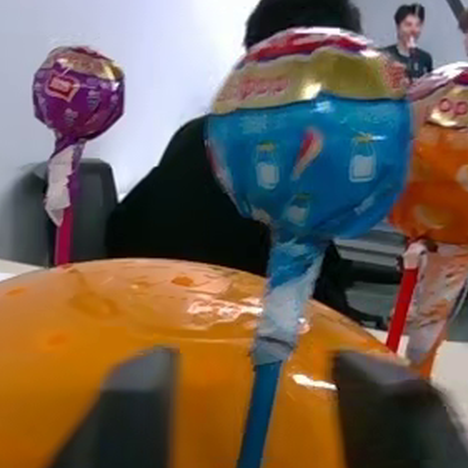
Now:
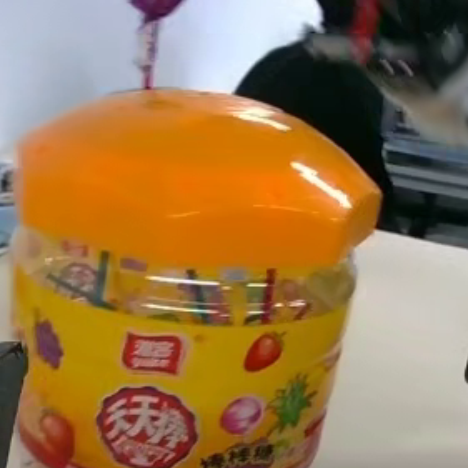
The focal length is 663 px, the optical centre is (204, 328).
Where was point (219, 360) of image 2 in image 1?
out of view
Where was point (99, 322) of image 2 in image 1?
out of view
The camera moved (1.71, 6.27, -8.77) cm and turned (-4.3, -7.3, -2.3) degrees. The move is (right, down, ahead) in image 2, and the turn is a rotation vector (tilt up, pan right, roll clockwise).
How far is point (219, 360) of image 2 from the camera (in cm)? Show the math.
In image 1: out of view, so can't triangulate
Estimated depth ≈ 20.4 cm
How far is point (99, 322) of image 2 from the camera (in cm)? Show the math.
In image 1: out of view, so can't triangulate
Estimated depth ≈ 20.3 cm
